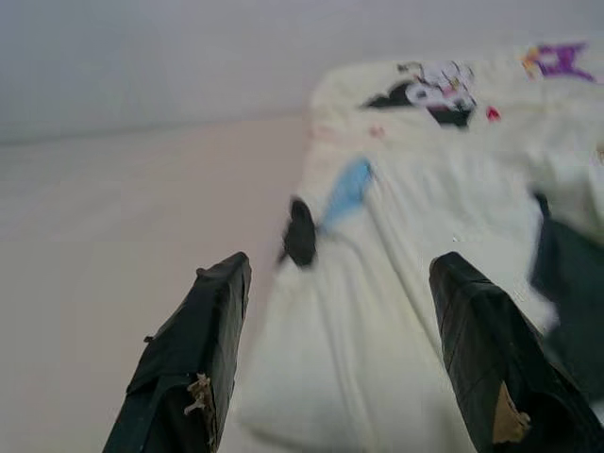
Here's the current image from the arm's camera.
**Not the pixel distance, the real one: how far is the spot at (166,68) from the spot at (95,68) in cm? Roughly is fine. Just the number.**
19

**Not the pixel distance, the real one: how far is the spot at (409,276) from the spot at (21,187) in cm? Roughly is fine. Just the number.**
93

**Not the pixel distance, the real one: how far is the spot at (130,59) from the spot at (375,276) in cm? Roughly is fine. Just the number.**
89

**The spot at (391,129) is how far from the camera in cm? Roughly is fine. Just the number.**
59

**What is the depth value of the spot at (375,276) in cm? Roughly is fine. Just the number.**
27

**distance camera the spot at (95,68)
(in cm) Roughly is fine. Just the number.**
93

**Is the spot at (130,59) in excess of 50 cm from the lens? Write 1 for yes and 0 for no.**
1

**Check: the spot at (21,187) nearer than 70 cm to camera? Write 1 for yes and 0 for no.**
0

